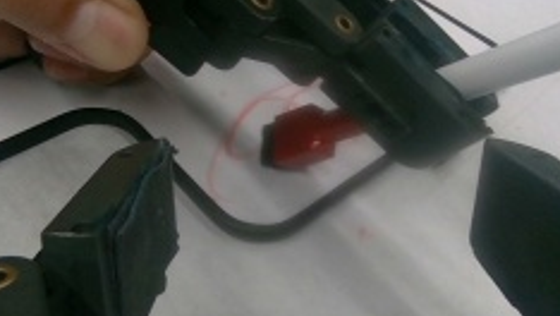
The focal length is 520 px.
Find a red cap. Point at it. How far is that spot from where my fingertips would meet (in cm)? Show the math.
Where the fingertips would meet: at (324, 190), depth ≈ 11.2 cm
Red cap: at (309, 135), depth ≈ 16.3 cm
Forward = object depth − fingertip depth = 16.3 − 11.2 = 5.1 cm
Right of the fingertips ≈ -0.1 cm
Down from the fingertips ≈ -1.4 cm
Distance = √(forward² + right² + down²) = √(5.1² + (-0.1)² + (-1.4)²) = 5.3 cm
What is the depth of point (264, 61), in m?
0.121
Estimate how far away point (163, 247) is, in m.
0.093
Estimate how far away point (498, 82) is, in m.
0.125
